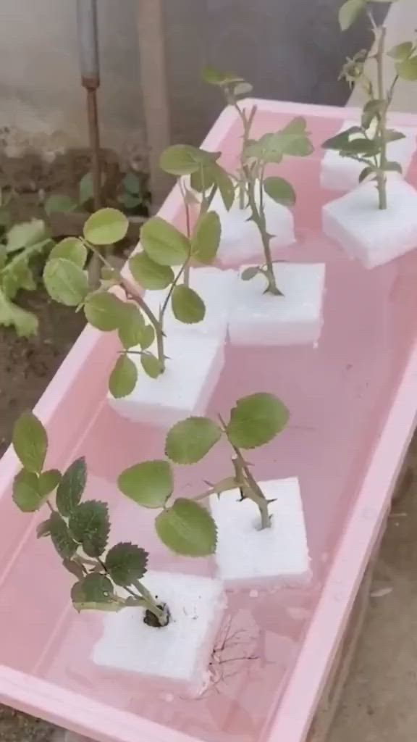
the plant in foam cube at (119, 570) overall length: 16 centimeters
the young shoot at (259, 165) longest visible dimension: 13 centimeters
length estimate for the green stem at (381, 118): 12 centimeters
